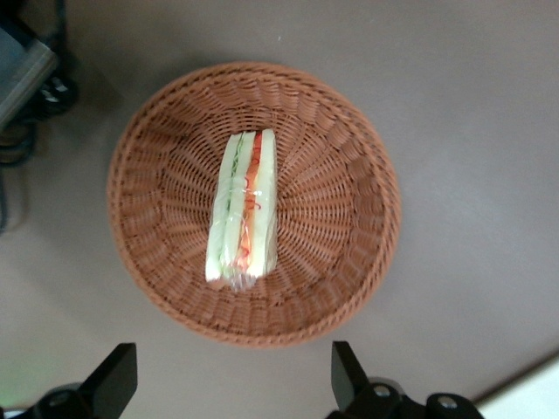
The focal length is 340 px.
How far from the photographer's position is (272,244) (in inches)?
11.68

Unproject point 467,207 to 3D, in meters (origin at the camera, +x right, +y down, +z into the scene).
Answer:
(0.202, -0.007, 0.366)

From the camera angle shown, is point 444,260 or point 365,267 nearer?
point 365,267

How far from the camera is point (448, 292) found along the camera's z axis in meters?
0.394

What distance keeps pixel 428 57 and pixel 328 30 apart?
0.334 feet

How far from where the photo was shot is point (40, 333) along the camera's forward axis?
466 mm

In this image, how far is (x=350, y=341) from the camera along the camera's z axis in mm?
423

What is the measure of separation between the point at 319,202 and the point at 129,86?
0.242m

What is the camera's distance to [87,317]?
0.451 metres

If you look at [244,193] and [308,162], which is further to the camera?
[308,162]

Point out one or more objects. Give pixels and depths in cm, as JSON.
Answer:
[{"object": "basket", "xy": [350, 279], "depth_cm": 36.0}]

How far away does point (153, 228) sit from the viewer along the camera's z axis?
0.380m

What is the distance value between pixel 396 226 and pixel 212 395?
0.345 meters

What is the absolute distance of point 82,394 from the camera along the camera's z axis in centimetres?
10.4

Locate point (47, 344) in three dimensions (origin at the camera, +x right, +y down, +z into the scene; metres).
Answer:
(-0.327, 0.182, 0.470)

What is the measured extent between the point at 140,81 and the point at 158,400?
0.423 metres

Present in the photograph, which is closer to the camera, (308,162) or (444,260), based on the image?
(308,162)

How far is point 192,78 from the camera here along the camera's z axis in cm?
31.1
